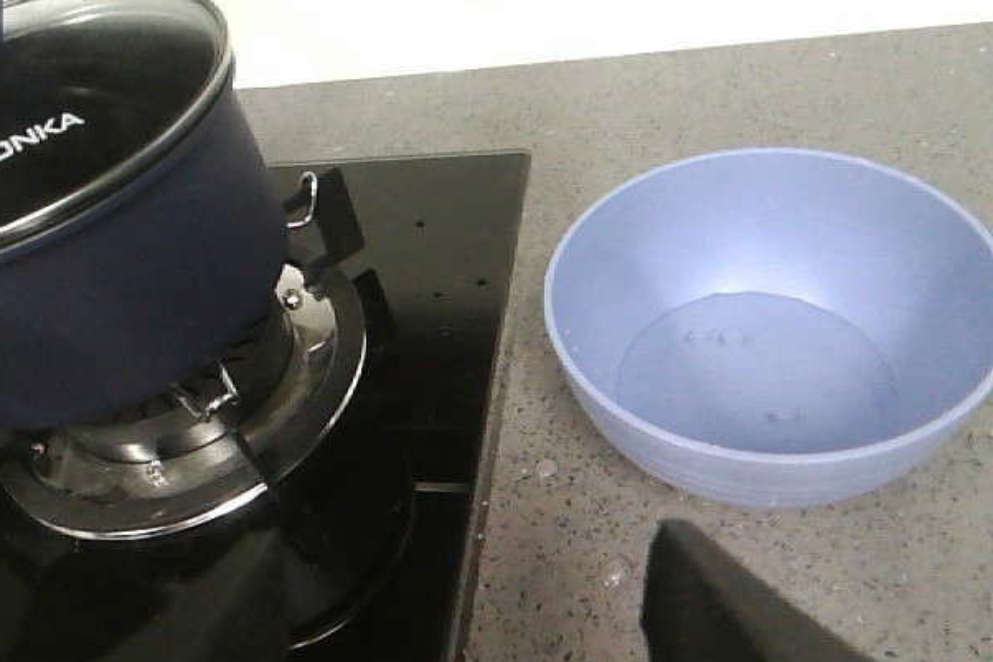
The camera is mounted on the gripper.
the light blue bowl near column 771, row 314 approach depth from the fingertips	23.1 cm.
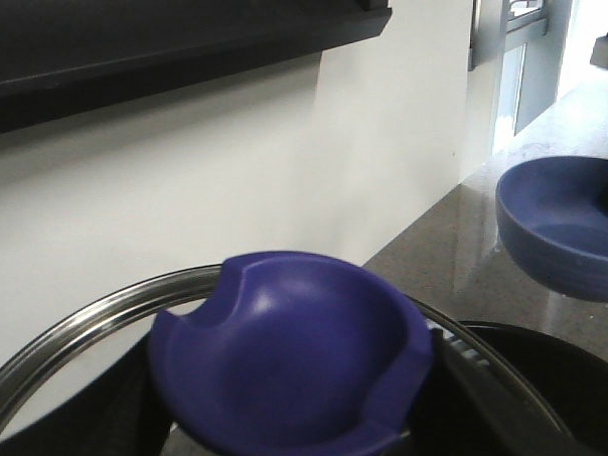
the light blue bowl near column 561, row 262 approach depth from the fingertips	19.4 cm.
